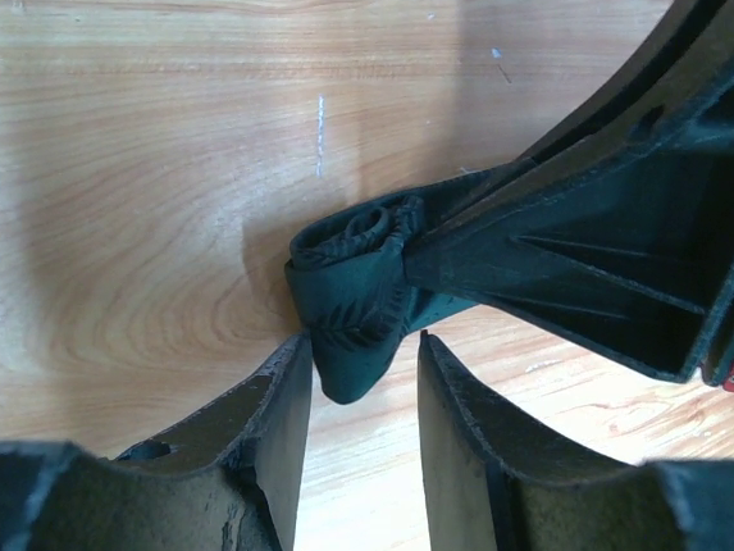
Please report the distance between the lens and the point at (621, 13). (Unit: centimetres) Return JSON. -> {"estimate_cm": 21.1}
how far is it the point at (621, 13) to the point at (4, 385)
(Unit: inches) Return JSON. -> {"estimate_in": 9.4}
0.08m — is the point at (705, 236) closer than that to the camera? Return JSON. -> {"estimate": false}
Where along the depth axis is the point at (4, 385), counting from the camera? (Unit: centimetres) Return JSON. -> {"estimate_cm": 13.2}
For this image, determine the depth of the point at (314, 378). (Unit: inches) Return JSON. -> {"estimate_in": 6.8}
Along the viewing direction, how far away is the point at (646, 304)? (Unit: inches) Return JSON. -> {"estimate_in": 5.4}
